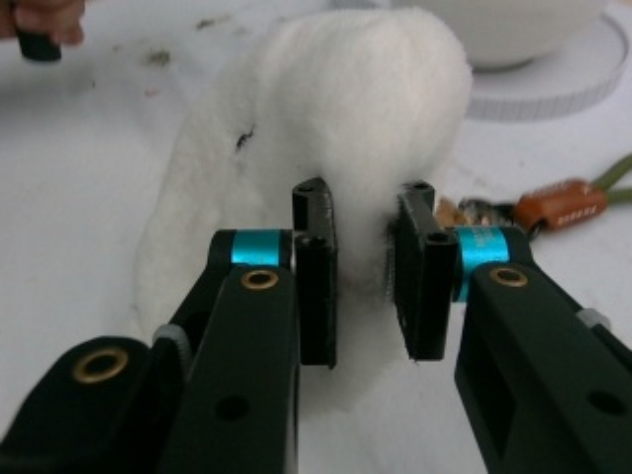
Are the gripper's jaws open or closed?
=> Partly open
Work out whether the point at (313, 170) or the point at (2, 419) is the more distant one.
=> It's the point at (2, 419).
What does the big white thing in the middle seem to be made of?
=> Soft, fluffy plush fabric
Which is closest to the camera between the white plush keychain @ (342, 127) and the point at (619, 297)?
=> The white plush keychain @ (342, 127) is closer.
If I drew a straight line from the white plush keychain @ (342, 127) to the point at (202, 42), how long would it be? Roughly is fine.
=> Best guess: 32 cm.
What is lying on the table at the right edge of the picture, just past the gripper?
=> It's a reddish-brown piece with pale lettering, attached to a green cord.
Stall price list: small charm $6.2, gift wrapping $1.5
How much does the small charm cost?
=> $6.2
